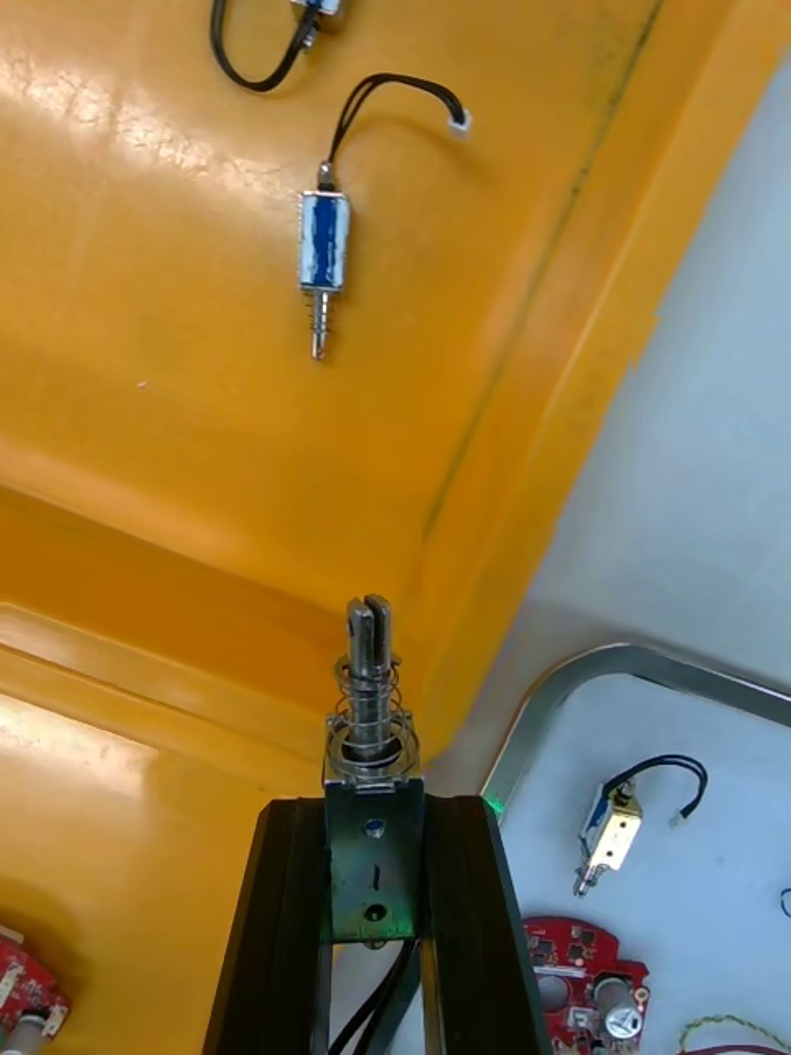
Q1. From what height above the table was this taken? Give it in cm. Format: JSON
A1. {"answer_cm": 24.0}

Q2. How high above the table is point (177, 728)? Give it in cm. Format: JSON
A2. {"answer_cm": 6.6}

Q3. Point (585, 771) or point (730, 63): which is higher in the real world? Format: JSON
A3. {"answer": "point (730, 63)"}

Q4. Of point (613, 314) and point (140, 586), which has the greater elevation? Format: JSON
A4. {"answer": "point (613, 314)"}

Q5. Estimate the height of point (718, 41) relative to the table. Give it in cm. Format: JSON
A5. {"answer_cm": 6.7}

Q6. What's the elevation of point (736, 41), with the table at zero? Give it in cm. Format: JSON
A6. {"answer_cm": 6.7}

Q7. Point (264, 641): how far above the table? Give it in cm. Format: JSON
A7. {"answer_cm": 3.9}

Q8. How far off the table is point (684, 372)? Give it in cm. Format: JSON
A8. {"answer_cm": 0.0}

